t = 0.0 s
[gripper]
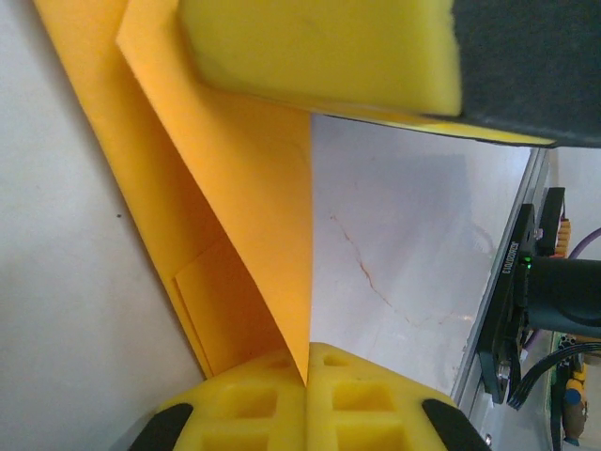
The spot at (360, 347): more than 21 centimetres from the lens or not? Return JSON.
{"value": false}

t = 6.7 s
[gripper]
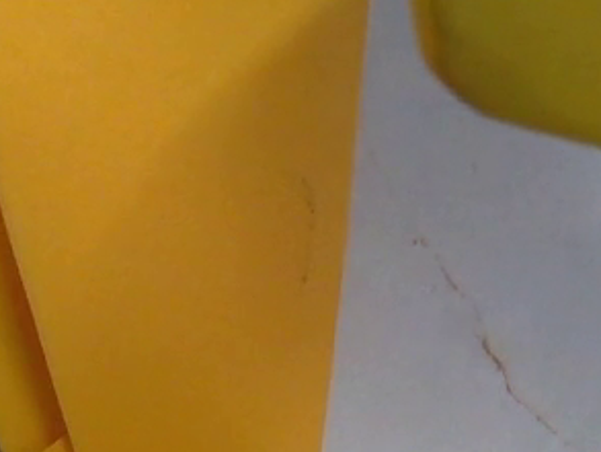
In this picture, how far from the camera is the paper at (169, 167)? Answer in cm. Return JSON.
{"value_cm": 7.4}

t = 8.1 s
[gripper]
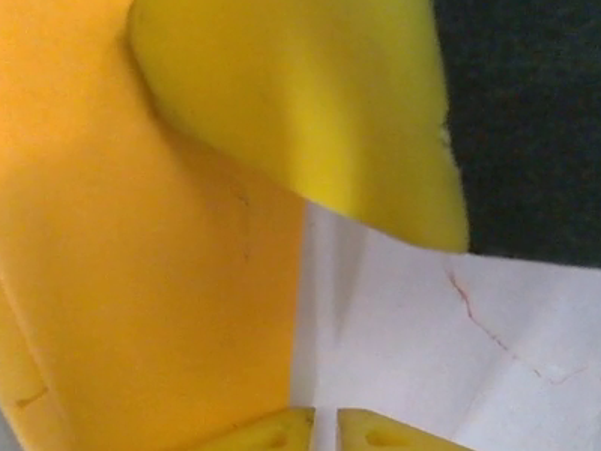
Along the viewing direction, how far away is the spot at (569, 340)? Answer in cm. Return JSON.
{"value_cm": 15.5}

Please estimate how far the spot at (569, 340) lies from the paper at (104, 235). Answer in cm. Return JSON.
{"value_cm": 13.1}

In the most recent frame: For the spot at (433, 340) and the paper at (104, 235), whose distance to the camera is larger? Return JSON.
{"value": "spot at (433, 340)"}

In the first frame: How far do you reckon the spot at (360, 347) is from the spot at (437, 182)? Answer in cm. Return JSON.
{"value_cm": 9.5}

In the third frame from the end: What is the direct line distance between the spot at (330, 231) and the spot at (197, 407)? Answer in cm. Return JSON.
{"value_cm": 6.4}

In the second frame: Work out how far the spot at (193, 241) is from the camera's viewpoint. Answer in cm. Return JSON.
{"value_cm": 7.8}

